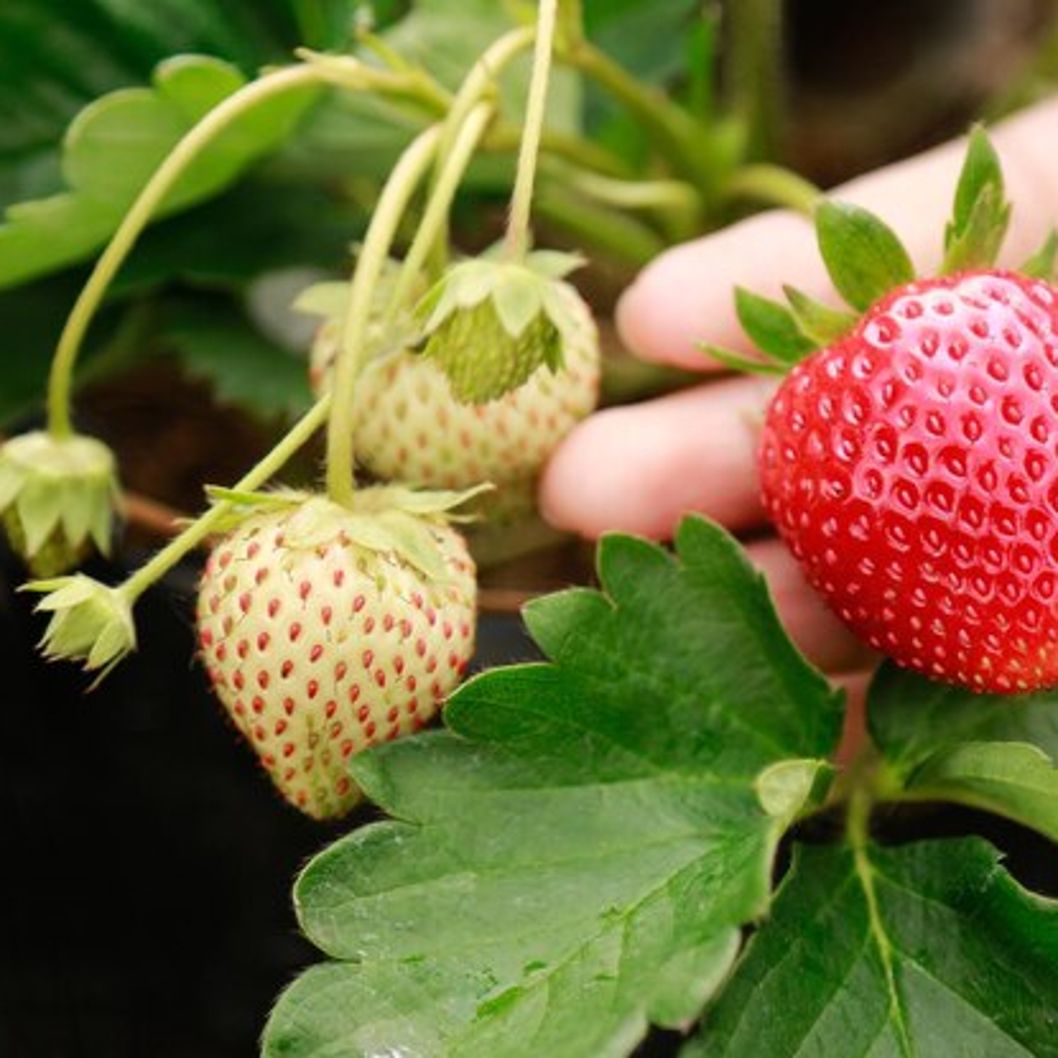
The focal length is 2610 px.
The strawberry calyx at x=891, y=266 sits 27.6 cm from the camera.
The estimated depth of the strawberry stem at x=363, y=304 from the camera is 26.0 cm.
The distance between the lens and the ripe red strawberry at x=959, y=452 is 26.0 cm.
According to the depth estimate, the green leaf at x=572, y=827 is 26.5 cm from the camera.
